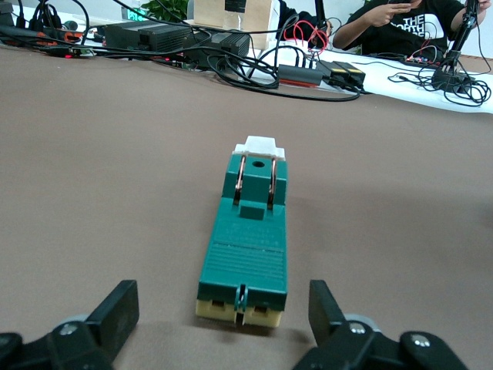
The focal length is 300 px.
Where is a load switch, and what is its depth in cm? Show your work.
Pixel: (246, 247)
Opposite edges: (213, 227), (286, 235)
Apparent span = √((286 - 213)² + (235 - 227)²) = 73 px
Physical span ≈ 4.2 cm
Depth = focal length · physical span / apparent span = 300 · 4.2 / 73 = 17.3 cm
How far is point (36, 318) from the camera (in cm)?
14.6
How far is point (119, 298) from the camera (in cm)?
12.9
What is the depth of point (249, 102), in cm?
47.0
